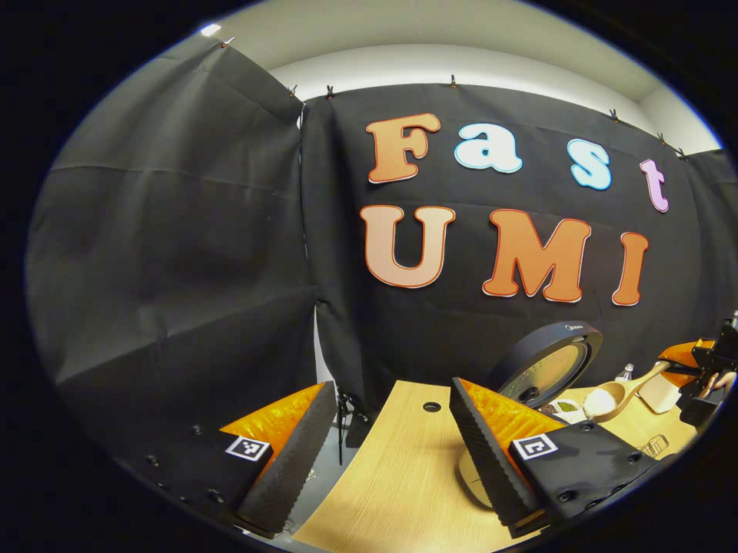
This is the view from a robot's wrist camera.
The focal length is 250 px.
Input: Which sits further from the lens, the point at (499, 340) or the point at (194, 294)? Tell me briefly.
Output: The point at (499, 340) is more distant.
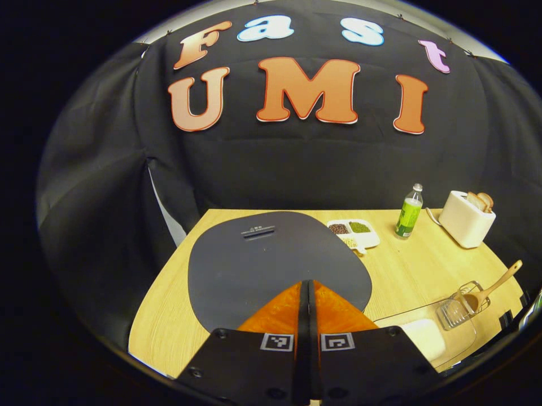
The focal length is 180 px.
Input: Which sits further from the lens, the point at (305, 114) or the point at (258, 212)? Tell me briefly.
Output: The point at (258, 212) is more distant.
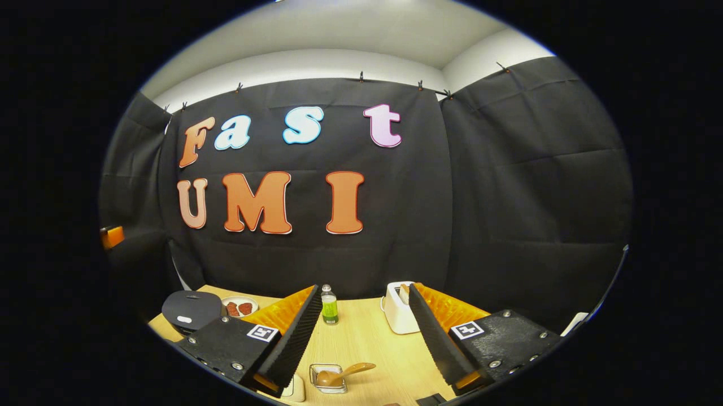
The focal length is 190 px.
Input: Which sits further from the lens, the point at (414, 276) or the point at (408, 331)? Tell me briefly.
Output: The point at (414, 276) is more distant.
